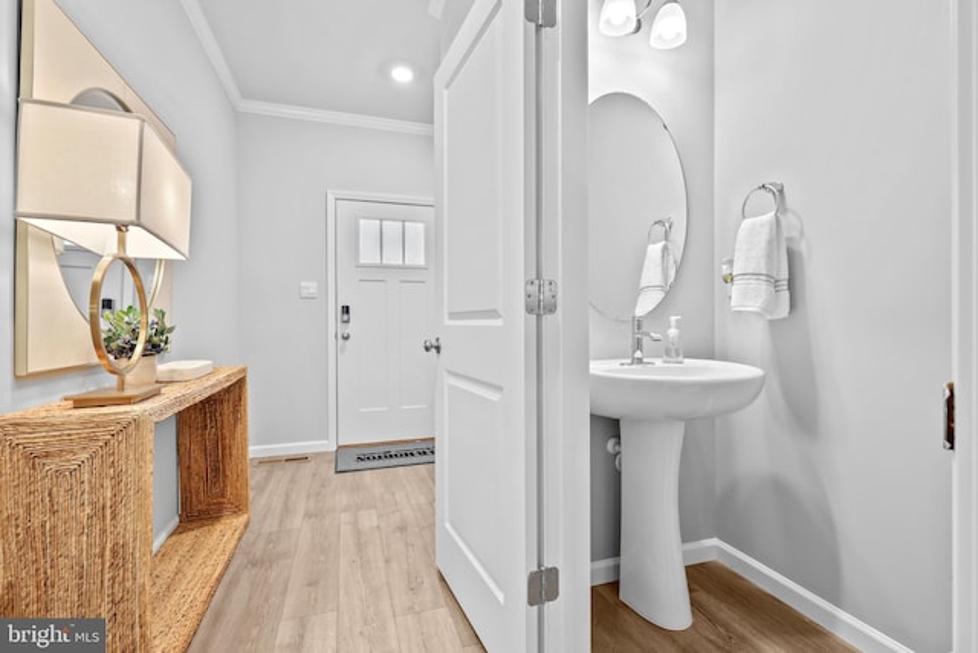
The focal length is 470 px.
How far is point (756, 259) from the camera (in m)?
1.59
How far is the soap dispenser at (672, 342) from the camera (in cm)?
169.6
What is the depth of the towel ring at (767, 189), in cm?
163.7
